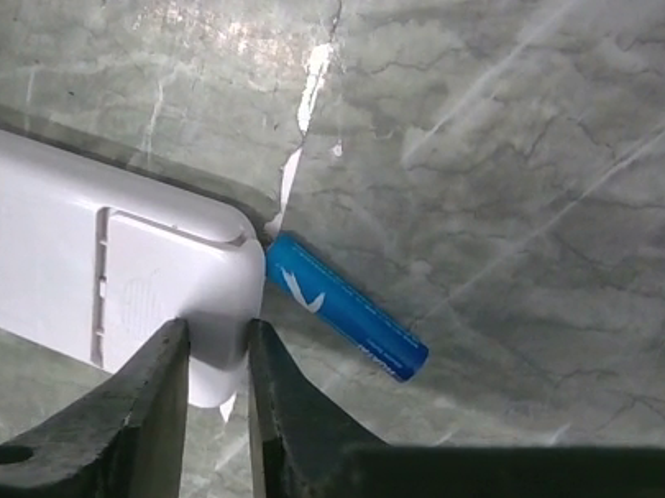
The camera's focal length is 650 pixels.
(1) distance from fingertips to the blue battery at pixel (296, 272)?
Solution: Approximately 23 mm.
